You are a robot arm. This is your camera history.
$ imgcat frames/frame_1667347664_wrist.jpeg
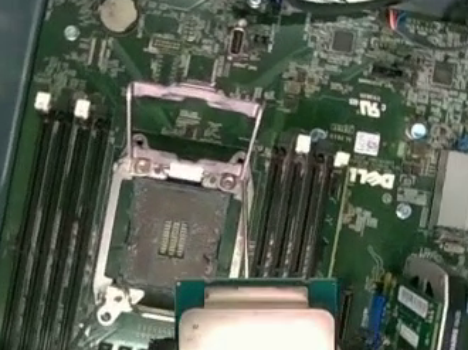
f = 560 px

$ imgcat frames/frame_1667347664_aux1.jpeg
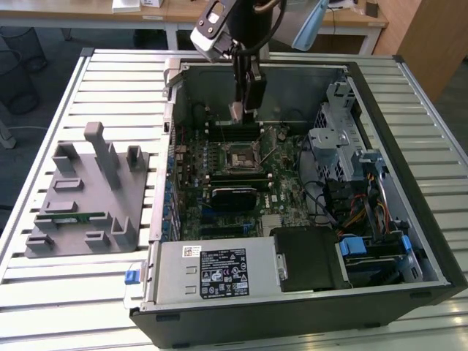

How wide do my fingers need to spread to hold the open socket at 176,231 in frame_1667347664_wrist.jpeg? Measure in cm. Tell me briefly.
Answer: For the open socket at 176,231 in frame_1667347664_wrist.jpeg, the width is 7.5 cm.
